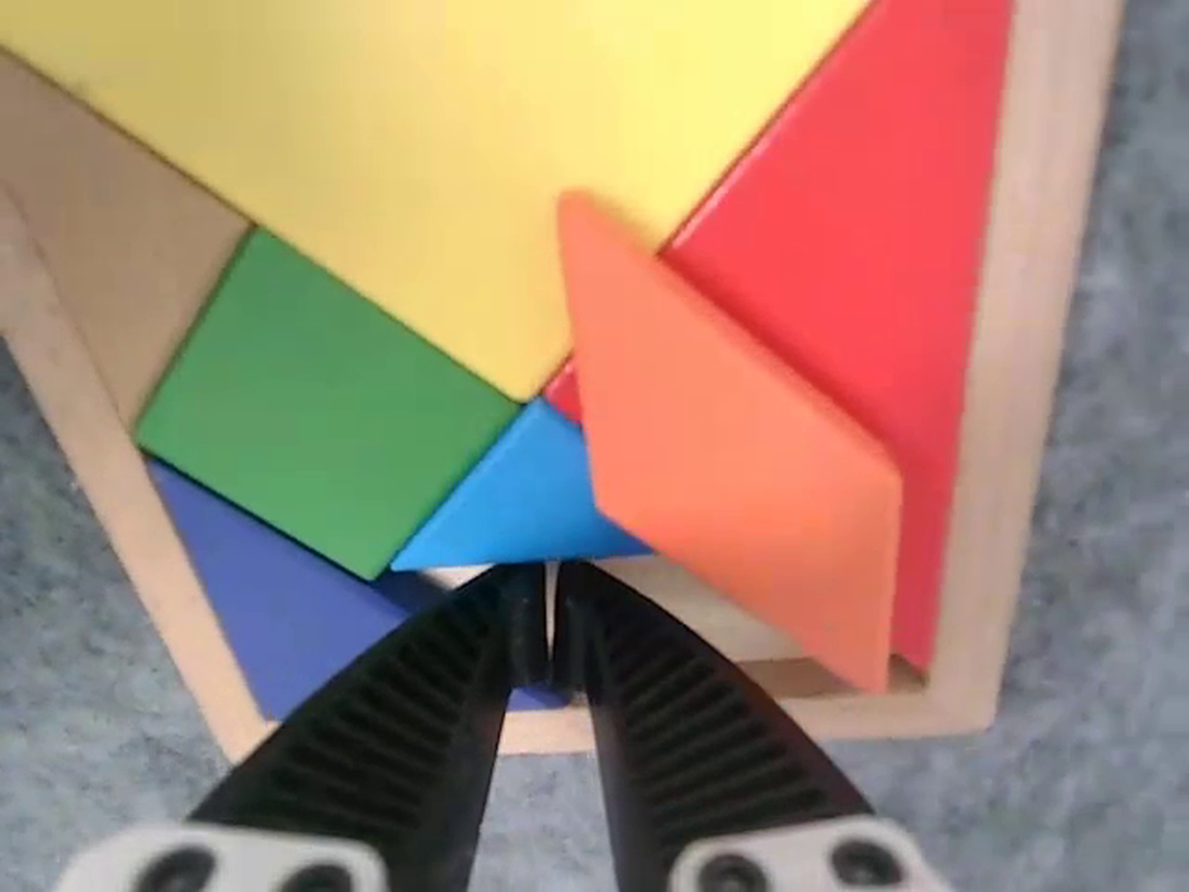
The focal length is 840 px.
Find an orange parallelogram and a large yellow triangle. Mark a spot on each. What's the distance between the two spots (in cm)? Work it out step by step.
Orange parallelogram: at (716, 446), depth ≈ 9.7 cm
Large yellow triangle: at (465, 149), depth ≈ 8.7 cm
Difference across the image ≈ 4.1 cm
Depth difference = 9.7 - 8.7 = 1.0 cm
Straight-line distance = sqrt(difference across the image^2 + depth difference^2) = sqrt(4.1^2 + 1.0^2) = 4.2 cm
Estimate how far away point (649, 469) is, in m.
0.10
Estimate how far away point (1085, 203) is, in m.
0.09
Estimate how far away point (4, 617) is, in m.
0.14
